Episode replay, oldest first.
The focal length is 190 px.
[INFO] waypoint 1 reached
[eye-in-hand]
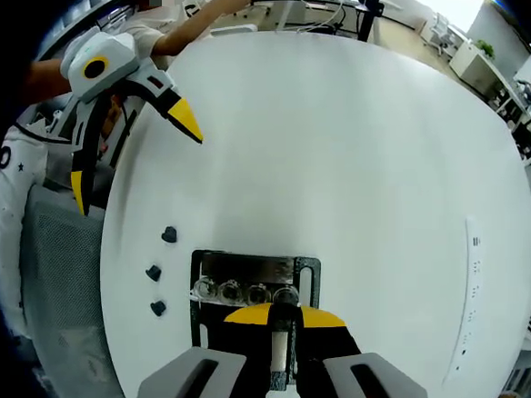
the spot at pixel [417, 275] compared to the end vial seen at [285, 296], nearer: end vial seen at [285, 296]
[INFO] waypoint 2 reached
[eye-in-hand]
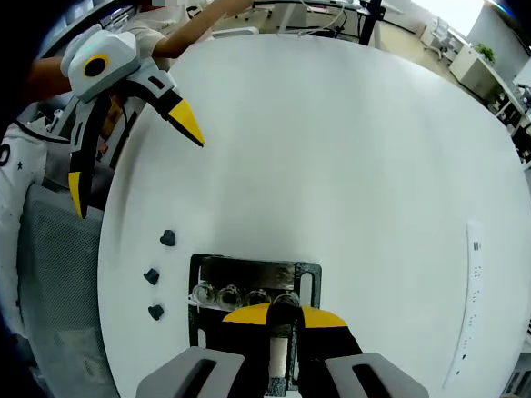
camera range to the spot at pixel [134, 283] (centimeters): 19.1
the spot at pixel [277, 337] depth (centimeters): 13.3
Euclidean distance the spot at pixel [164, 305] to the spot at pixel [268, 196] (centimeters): 18.1
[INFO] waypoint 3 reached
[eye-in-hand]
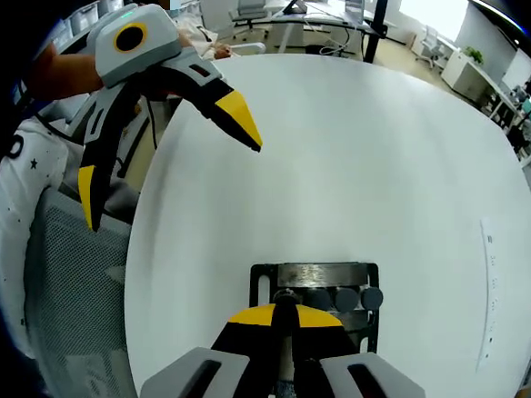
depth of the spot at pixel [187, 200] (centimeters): 24.0
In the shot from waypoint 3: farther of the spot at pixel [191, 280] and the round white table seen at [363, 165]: round white table seen at [363, 165]
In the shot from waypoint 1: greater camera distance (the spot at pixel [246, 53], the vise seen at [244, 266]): spot at pixel [246, 53]
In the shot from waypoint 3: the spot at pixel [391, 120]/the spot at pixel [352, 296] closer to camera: spot at pixel [352, 296]
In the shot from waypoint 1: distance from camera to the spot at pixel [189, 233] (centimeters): 21.0
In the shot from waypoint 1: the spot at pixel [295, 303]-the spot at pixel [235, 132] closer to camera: spot at pixel [295, 303]
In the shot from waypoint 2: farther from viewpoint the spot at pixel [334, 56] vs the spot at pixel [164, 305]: spot at pixel [334, 56]
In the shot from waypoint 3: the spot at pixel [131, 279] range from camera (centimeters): 20.0
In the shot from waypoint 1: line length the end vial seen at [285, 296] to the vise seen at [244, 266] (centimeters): 4.1
